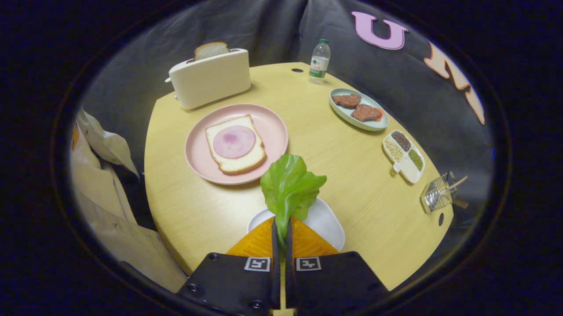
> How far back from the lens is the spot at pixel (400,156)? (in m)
Approximately 0.275 m
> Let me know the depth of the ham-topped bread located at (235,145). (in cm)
Approximately 24.4 cm
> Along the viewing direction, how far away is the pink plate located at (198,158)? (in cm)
Approximately 23.7 cm
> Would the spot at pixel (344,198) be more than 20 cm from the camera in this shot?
Yes
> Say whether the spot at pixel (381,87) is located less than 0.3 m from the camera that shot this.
No
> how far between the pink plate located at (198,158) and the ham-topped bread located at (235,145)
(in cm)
Approximately 8.0 cm
